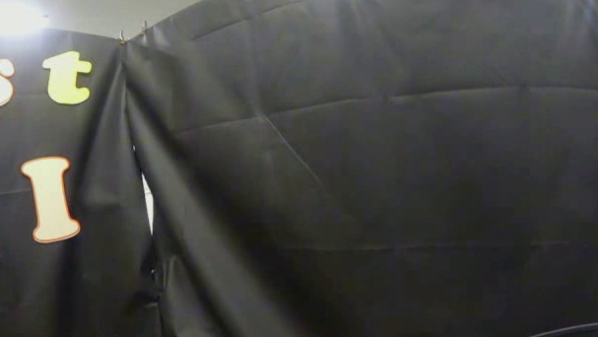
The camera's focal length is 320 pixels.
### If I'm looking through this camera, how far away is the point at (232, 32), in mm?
around 848 mm

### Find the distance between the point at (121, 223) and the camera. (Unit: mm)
around 900 mm

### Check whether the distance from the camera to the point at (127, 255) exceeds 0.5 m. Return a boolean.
true

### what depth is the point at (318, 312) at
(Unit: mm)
around 679 mm

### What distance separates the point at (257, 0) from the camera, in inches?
around 32.3 in

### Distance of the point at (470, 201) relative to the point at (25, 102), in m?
around 1.255 m

